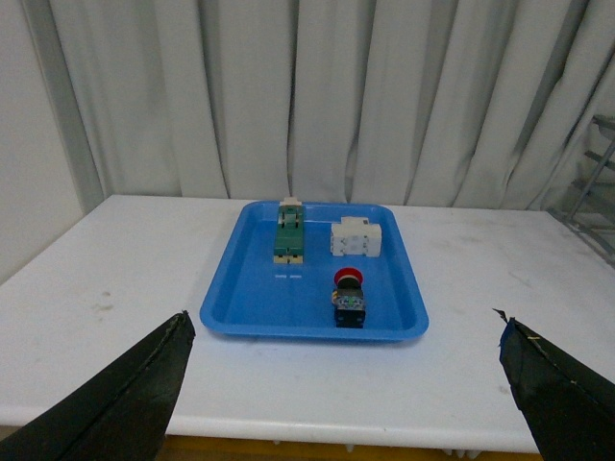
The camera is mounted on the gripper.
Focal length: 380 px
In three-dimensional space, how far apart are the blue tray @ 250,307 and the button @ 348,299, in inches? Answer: 5
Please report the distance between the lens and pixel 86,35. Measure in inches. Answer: 23
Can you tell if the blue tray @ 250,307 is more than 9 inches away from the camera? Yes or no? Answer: Yes.
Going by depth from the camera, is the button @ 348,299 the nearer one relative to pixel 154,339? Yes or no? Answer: No.
